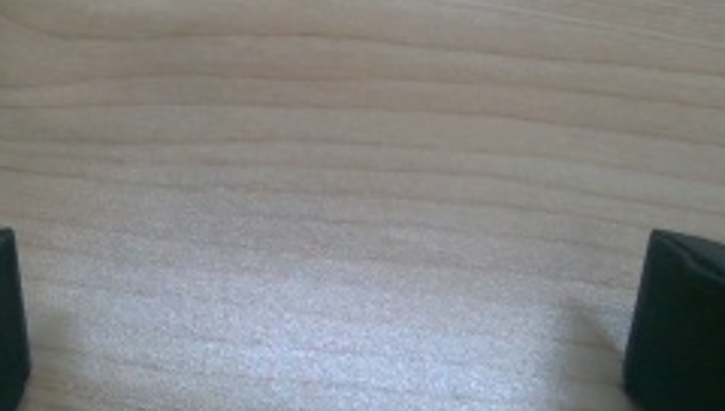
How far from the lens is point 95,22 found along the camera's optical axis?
12.6 cm

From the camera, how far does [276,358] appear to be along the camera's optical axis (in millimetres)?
99

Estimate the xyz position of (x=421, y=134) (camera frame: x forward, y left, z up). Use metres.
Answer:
(0.123, -0.010, 0.013)

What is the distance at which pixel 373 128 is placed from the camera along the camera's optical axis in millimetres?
122

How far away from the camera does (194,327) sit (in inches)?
3.94

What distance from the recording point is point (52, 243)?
0.338 ft

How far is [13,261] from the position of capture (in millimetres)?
76

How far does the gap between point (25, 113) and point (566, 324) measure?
10.1cm

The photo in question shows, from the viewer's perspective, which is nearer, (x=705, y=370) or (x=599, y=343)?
(x=705, y=370)

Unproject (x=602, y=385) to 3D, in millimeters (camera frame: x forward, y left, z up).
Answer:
(105, -36, -27)

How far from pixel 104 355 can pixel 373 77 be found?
7.0cm

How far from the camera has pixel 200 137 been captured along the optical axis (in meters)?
0.116

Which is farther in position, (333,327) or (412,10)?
(412,10)

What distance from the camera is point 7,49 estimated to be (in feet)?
0.395

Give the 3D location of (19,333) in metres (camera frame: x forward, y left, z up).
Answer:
(0.077, 0.043, -0.016)

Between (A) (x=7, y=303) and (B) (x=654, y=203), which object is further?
(B) (x=654, y=203)

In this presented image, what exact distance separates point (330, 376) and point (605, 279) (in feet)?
0.158

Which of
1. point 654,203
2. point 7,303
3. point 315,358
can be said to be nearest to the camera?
point 7,303

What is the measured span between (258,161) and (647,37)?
82 mm

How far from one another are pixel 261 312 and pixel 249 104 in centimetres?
4.1

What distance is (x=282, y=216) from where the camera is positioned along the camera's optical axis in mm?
111

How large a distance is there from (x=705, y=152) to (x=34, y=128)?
0.399 feet

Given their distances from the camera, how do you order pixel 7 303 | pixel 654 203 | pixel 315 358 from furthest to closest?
pixel 654 203, pixel 315 358, pixel 7 303
